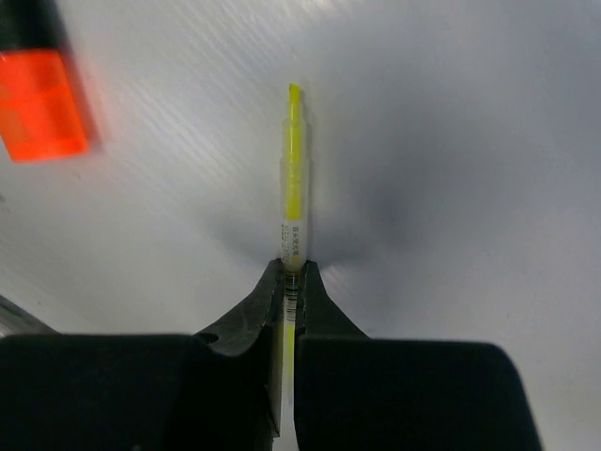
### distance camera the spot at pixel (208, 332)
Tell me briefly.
Somewhere near 3.1 inches.

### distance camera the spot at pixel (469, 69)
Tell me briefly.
Somewhere near 4.5 inches.

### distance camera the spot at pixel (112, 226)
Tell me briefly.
Somewhere near 5.7 inches.

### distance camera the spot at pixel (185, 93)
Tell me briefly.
Somewhere near 4.8 inches.

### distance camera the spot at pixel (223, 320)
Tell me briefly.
Somewhere near 3.4 inches.

